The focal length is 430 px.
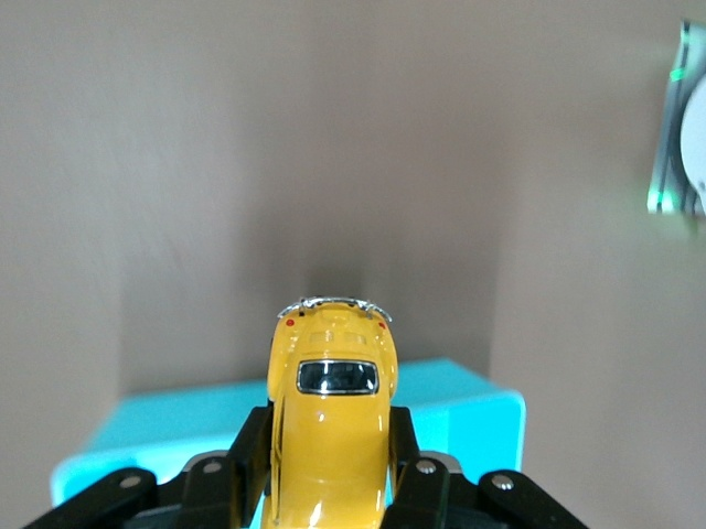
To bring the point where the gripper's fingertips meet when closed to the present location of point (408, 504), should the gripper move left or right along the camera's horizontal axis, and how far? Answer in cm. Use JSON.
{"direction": "right", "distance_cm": 2.2}

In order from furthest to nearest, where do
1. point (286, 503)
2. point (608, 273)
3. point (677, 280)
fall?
point (677, 280), point (608, 273), point (286, 503)

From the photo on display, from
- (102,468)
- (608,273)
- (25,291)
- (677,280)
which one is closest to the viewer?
(102,468)

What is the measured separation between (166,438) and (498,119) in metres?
0.373

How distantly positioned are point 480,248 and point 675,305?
0.284 meters

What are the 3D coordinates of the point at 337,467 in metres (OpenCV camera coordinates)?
(-0.006, 0.061, 0.130)

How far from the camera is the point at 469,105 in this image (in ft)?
1.263

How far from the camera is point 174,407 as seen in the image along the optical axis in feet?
1.020

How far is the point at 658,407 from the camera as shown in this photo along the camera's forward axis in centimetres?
52.3

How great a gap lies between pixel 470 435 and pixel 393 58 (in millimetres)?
343

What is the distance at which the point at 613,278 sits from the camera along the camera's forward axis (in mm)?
469

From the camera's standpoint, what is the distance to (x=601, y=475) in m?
0.512

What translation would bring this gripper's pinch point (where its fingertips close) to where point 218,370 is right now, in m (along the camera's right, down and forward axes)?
(-0.104, 0.022, 0.191)

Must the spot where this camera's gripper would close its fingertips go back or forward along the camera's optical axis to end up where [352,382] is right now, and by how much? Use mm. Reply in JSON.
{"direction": "back", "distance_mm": 29}

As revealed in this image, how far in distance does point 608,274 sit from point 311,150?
349 mm

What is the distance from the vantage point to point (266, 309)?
0.359m

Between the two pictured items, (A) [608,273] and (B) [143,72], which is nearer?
(B) [143,72]

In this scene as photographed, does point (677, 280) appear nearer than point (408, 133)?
No

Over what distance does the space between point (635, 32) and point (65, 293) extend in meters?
0.570

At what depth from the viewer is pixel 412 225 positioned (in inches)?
15.22

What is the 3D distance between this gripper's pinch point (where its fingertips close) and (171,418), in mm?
176

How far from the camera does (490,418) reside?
14.14 inches

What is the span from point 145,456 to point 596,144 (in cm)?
47.5

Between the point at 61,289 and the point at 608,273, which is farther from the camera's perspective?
the point at 608,273

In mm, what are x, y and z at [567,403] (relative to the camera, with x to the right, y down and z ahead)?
(237, 151, 476)

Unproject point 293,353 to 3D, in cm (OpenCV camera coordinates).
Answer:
(-2.1, 2.8, 14.3)

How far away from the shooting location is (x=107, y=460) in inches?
9.36
